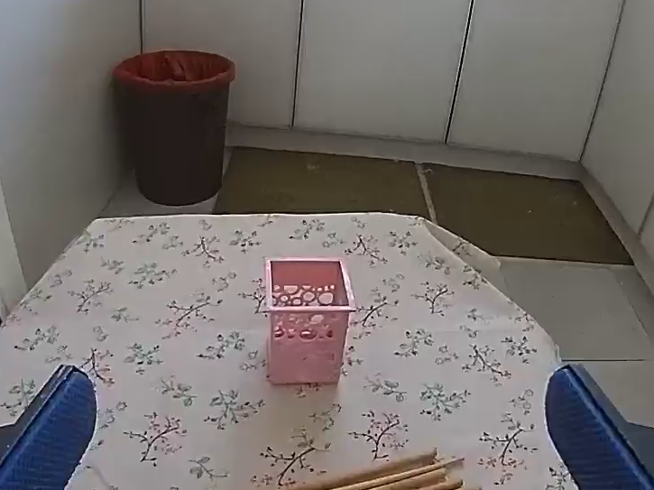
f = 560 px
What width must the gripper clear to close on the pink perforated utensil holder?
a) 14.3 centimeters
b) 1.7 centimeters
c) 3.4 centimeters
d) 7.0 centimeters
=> d
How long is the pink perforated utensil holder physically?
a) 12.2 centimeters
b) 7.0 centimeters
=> a
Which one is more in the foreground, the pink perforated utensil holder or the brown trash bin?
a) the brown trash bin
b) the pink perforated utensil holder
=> b
